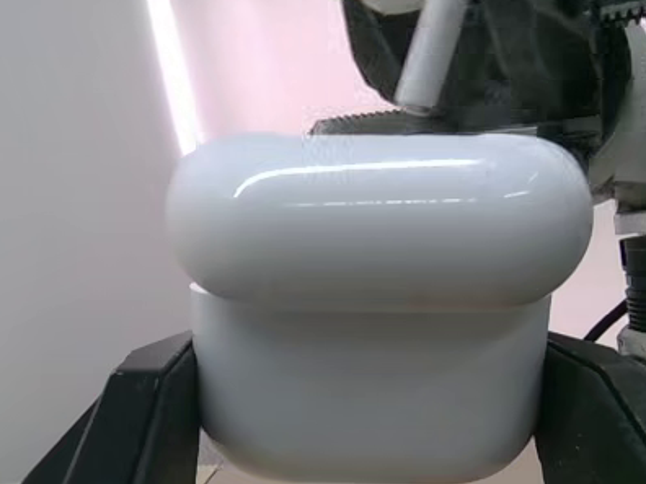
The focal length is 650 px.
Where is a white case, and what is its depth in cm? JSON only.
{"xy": [380, 315], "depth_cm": 8.1}
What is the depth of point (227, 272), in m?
0.07
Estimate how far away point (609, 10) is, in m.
0.14
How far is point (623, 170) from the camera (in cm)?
22.2
